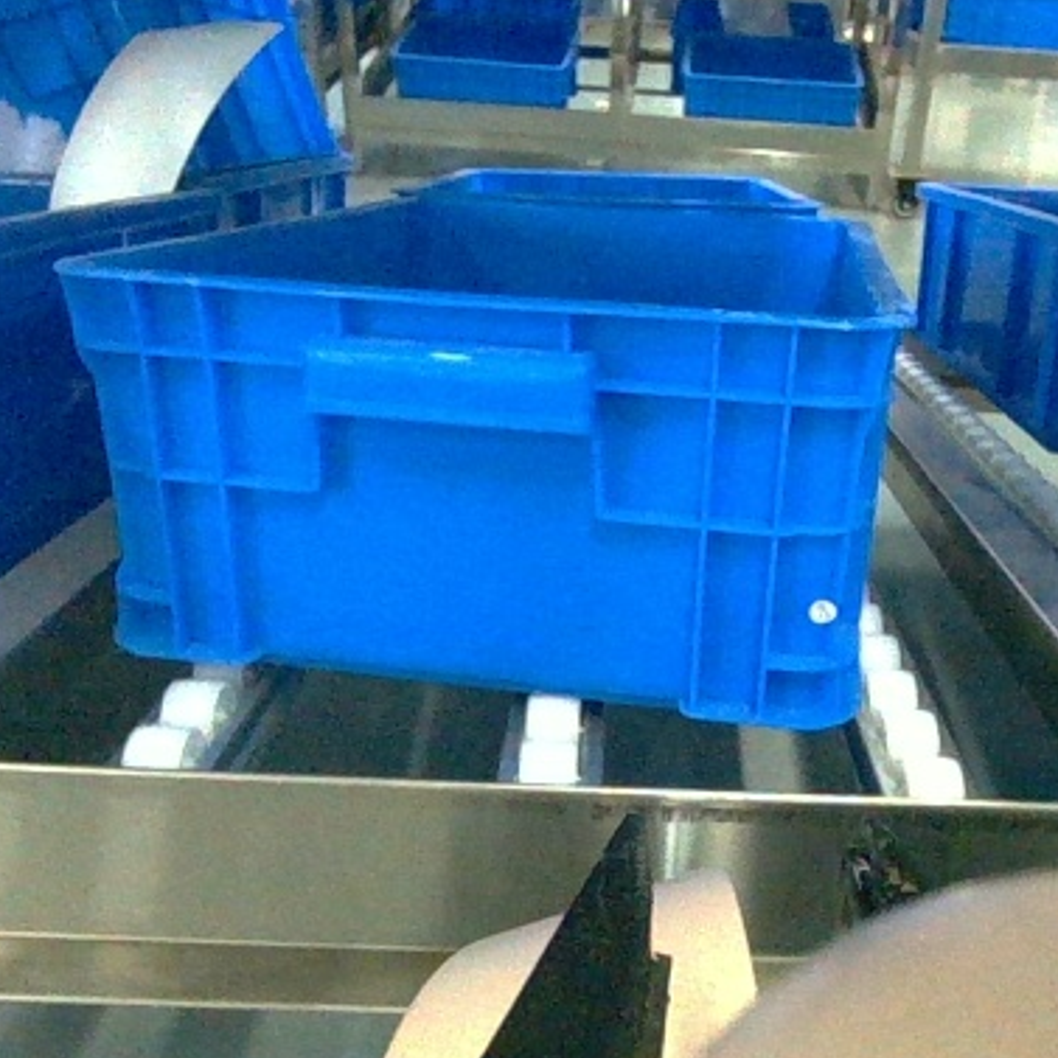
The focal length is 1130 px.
> Quick one: is the handle @ (357, 380) under 0.04 m wide?
Yep
> What would the handle @ (357, 380) measure tip to tip? In meters, please. Roughly is fine. Answer in a sentence.
It's about 0.10 m long.
